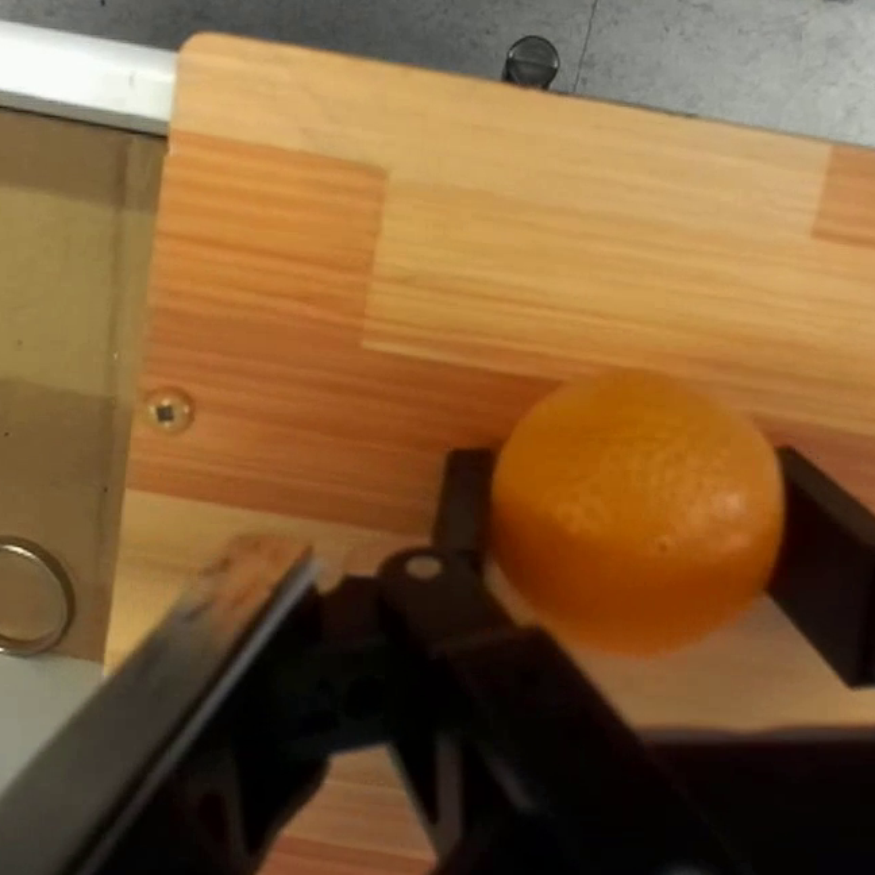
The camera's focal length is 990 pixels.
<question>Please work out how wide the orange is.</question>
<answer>approx. 4.2 cm</answer>
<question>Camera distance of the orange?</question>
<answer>approx. 13.8 cm</answer>
